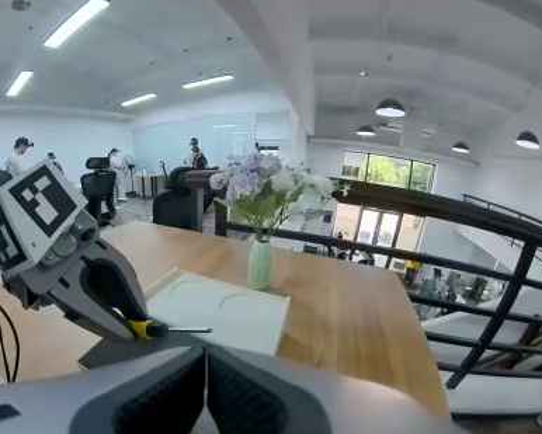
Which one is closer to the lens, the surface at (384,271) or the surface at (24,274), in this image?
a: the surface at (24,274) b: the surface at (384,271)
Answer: a
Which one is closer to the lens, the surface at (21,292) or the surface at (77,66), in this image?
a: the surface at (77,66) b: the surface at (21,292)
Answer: b
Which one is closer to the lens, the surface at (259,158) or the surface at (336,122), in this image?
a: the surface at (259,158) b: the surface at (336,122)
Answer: a
